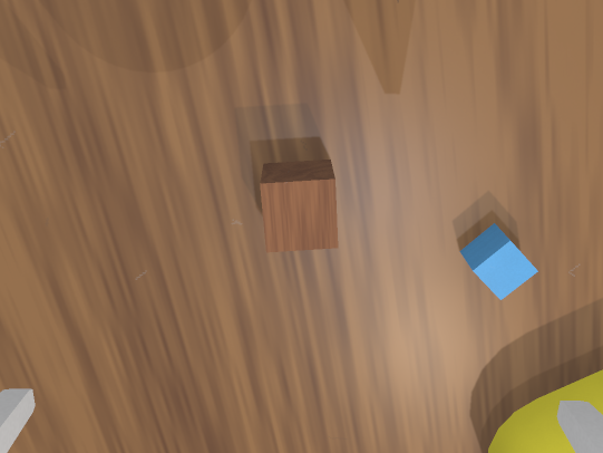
Query: Give me the depth of the cube located at (299, 205).
A: 5.6 cm
B: 21.0 cm
C: 10.9 cm
Result: B
Query: Quick check: how far is the cube located at (299, 205) from point (210, 415)?
A: 12.9 cm
B: 6.3 cm
Result: A
Query: what is distance between point (87, 84) and point (396, 339)
A: 11.1 cm
B: 17.2 cm
Result: B
Query: Estimate the distance from the camera to point (210, 415).
A: 27.8 cm
B: 86.7 cm
C: 49.1 cm
D: 15.8 cm
Result: A
Query: i need the depth for point (332, 186)
A: 5.9 cm
B: 11.1 cm
C: 3.2 cm
D: 20.7 cm
Result: D
